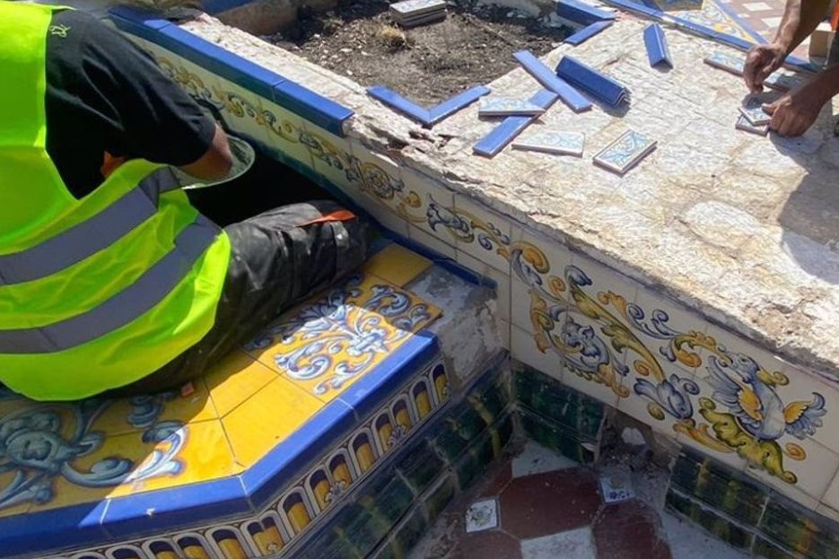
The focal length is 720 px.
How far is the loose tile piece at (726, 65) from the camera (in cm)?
300.8
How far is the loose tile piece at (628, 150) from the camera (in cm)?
245.3
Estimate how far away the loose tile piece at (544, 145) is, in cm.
251.8
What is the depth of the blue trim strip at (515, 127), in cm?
256.2
